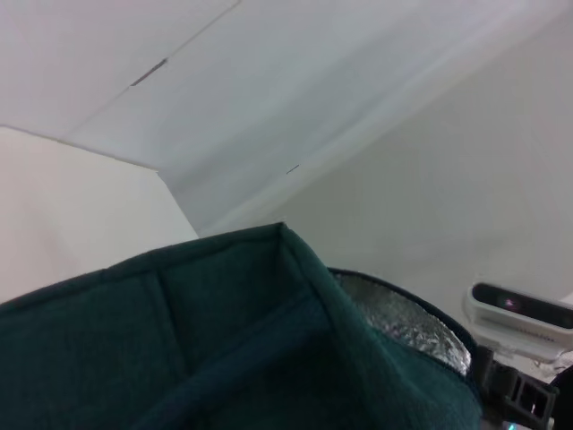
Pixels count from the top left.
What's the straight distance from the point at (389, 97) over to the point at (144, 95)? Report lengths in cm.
about 64.0 cm
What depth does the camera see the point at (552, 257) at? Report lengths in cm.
about 135.6 cm
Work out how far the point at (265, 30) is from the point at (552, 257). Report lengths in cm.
about 107.4 cm
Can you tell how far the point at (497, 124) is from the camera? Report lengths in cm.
about 135.3 cm
